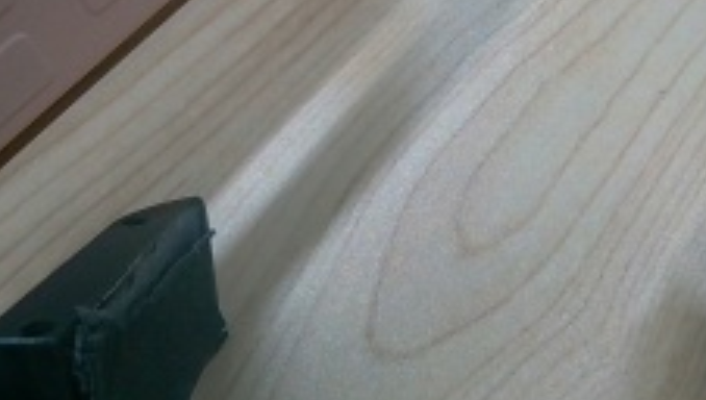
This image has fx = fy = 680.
Operator: Estimate how far from the lens pixel x=279, y=148 is. Reply in plain English.
Robot: The distance between the camera and pixel x=279, y=148 comes out to 4.6 inches.
Operator: I'd like the distance from the camera to pixel x=563, y=360. Reply in plain English.
Robot: The distance between the camera and pixel x=563, y=360 comes out to 3.7 inches.
Operator: Quick one: pixel x=354, y=17 nearer the lens than pixel x=691, y=170? Answer yes or no.
Robot: No
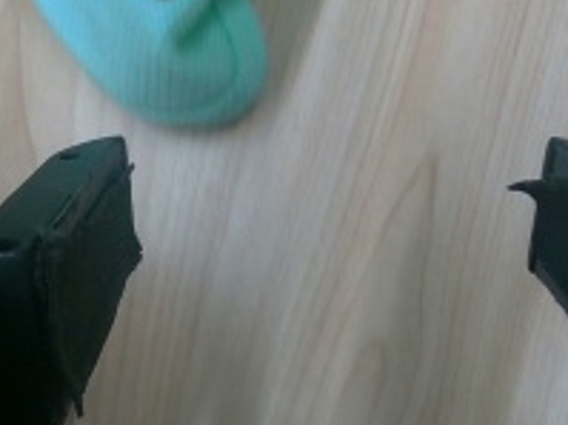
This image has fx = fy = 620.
Operator: Estimate how far from the lens pixel x=489, y=389 is. Reply in plain English.
Robot: The distance between the camera and pixel x=489, y=389 comes out to 6.1 inches.
Operator: I'd like the distance from the camera to pixel x=169, y=235. Reply in plain English.
Robot: The distance between the camera and pixel x=169, y=235 comes out to 6.9 inches.
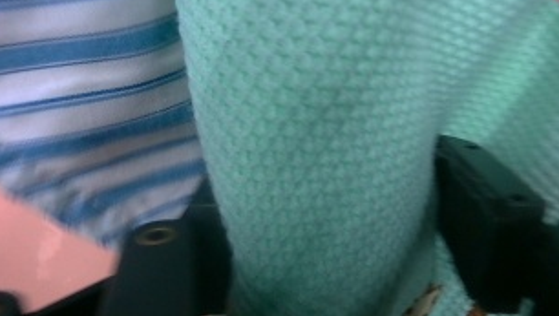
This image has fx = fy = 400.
Operator: Estimate how far from the lens pixel x=499, y=242 is. Reply in plain English.
Robot: The distance between the camera and pixel x=499, y=242 comes out to 2.8 inches.
Operator: I'd like the distance from the camera to pixel x=10, y=238. Reply in plain English.
Robot: The distance between the camera and pixel x=10, y=238 comes out to 5.2 inches.
